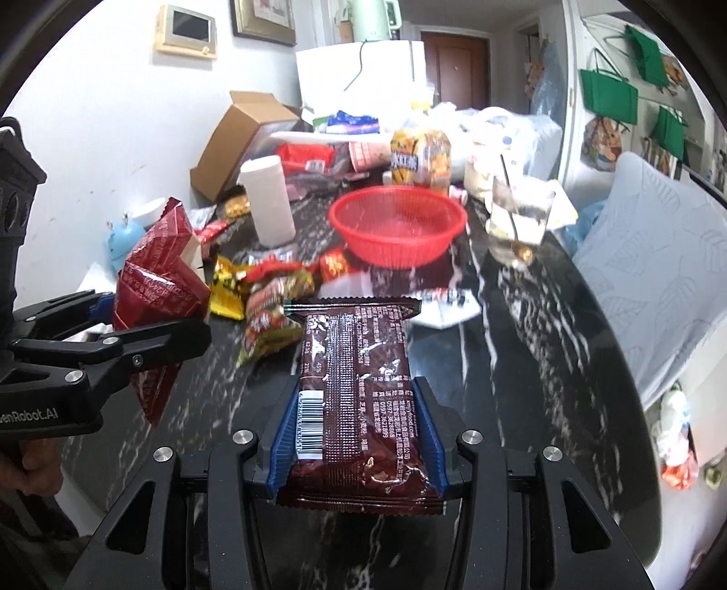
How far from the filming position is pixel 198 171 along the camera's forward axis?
0.519m

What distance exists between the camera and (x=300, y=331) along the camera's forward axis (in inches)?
9.63

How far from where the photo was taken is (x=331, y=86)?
83.5 cm

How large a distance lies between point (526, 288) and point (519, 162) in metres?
0.434

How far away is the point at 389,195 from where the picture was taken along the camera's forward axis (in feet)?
1.333

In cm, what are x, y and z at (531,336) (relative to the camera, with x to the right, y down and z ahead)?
(17.8, 2.7, 24.7)

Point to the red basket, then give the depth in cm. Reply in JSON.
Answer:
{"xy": [400, 227], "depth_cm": 41.7}

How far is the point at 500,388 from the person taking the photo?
0.694 feet

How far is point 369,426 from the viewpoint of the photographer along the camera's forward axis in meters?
0.092

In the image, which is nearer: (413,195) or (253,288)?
(253,288)

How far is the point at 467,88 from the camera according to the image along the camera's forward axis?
8.506 feet

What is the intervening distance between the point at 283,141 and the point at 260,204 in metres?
0.291

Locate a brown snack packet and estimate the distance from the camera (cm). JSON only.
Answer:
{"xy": [355, 390], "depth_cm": 10.1}

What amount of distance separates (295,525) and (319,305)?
153 mm

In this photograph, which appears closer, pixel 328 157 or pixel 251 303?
pixel 251 303

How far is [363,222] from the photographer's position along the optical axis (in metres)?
0.407

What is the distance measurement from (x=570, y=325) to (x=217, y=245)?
0.534 meters

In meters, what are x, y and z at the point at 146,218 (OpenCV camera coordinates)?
(-0.384, -0.166, 0.381)

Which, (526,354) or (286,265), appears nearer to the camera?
(526,354)
